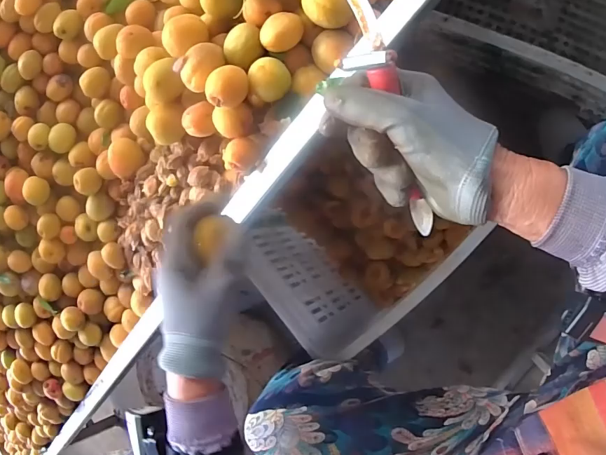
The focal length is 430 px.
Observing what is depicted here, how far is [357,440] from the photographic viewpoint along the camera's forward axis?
1.345ft

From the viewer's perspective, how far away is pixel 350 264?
0.810 m

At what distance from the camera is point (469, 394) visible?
0.482 metres

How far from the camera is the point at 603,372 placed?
312 millimetres

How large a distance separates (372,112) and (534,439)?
265mm

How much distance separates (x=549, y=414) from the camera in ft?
0.894

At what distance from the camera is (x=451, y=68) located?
739 mm

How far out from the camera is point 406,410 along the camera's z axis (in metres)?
0.448

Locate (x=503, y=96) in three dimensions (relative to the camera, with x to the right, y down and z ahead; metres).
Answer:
(0.383, -0.241, 0.729)

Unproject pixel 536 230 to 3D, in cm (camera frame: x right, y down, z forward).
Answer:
(14.1, 0.5, 23.5)

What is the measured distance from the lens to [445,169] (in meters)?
0.229

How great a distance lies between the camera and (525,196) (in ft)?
0.732

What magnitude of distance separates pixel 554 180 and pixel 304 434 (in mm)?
342

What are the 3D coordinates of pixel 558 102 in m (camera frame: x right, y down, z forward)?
(0.461, -0.211, 0.652)
